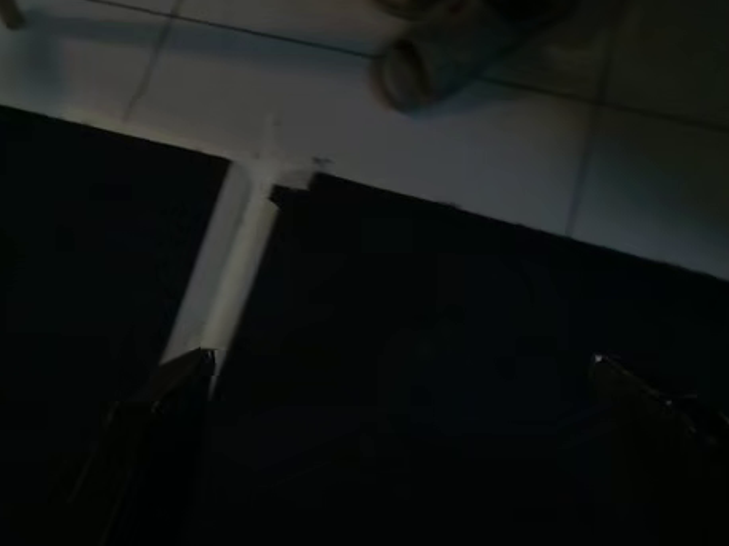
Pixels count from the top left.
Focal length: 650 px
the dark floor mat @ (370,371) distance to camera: 408 mm
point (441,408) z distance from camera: 400 mm
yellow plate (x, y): yellow plate not found
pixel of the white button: not in frame
